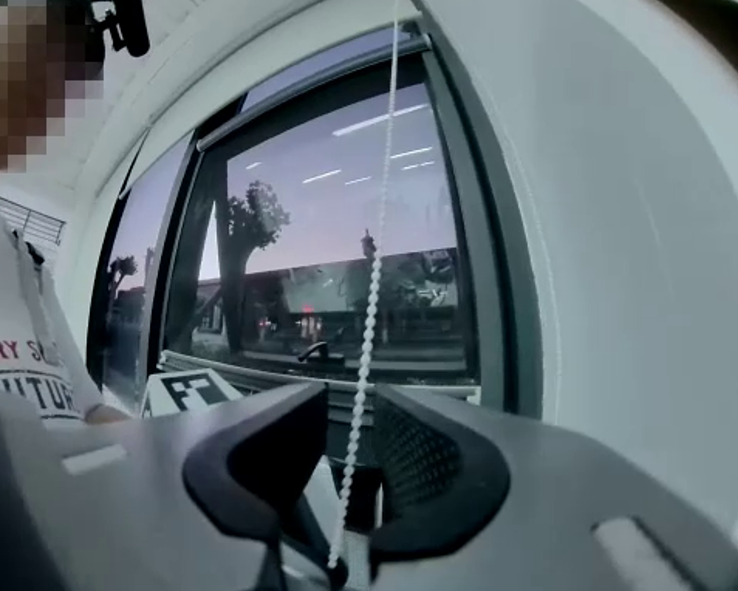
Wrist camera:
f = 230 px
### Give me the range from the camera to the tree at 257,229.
515 mm, roughly.

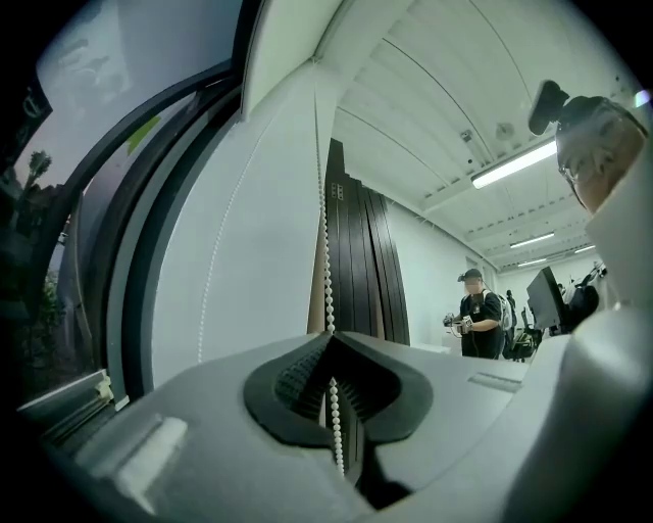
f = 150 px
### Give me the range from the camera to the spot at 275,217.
255 mm, roughly.

